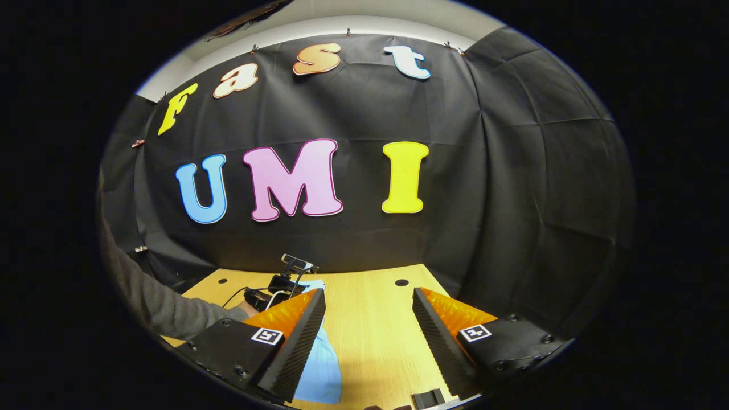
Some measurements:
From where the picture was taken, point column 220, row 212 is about 21 inches away.
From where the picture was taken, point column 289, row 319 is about 3 inches away.
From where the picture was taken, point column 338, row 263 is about 27 inches away.
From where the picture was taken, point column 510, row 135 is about 20 inches away.
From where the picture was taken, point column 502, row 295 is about 21 inches away.
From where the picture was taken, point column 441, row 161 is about 25 inches away.
